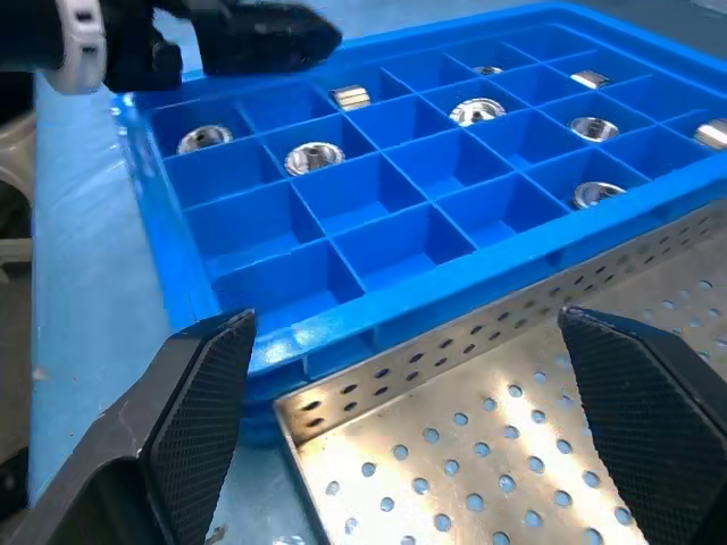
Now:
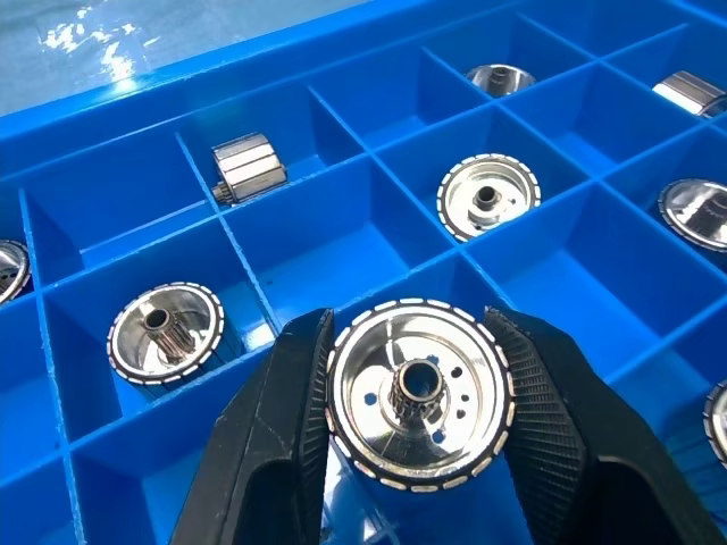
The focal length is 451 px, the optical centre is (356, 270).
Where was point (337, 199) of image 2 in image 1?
[396, 117]
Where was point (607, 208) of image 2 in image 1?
[531, 121]
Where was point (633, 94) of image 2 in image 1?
[550, 78]
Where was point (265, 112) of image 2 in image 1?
[357, 77]
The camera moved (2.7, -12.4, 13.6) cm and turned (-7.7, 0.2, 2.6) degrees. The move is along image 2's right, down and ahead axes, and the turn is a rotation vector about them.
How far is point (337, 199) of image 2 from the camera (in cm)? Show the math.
In image 1: (396, 117)
Lens distortion: small
With the camera's turn undone = (396, 117) rotated by (7.7, -0.2, -2.6) degrees = (388, 44)
Parallax in y = 44 - 199 = -155 px
Pixels from centre = 44 - 270 = -226 px
Depth = (focal length * move down - pixels from centre * move ahead) / parallax = (451 * (-12.4) - (-226) * 13.6) / (-155) = (-5592.4 - (-3073.6)) / (-155) = -2518.8 / (-155) = 16.3 cm
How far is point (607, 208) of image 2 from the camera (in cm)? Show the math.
In image 1: (531, 121)
Lens distortion: small
With the camera's turn undone = (531, 121) rotated by (7.7, -0.2, -2.6) degrees = (530, 42)
Parallax in y = 42 - 208 = -166 px
Pixels from centre = 42 - 270 = -228 px
Depth = (focal length * move down - pixels from centre * move ahead) / parallax = (451 * (-12.4) - (-228) * 13.6) / (-166) = (-5592.4 - (-3100.8)) / (-166) = -2491.6 / (-166) = 15.0 cm
